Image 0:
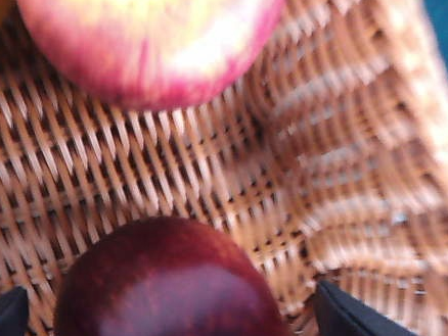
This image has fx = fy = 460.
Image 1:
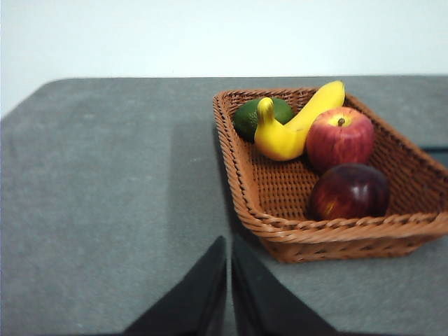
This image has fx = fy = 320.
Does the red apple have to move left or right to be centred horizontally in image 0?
right
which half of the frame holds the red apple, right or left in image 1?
right
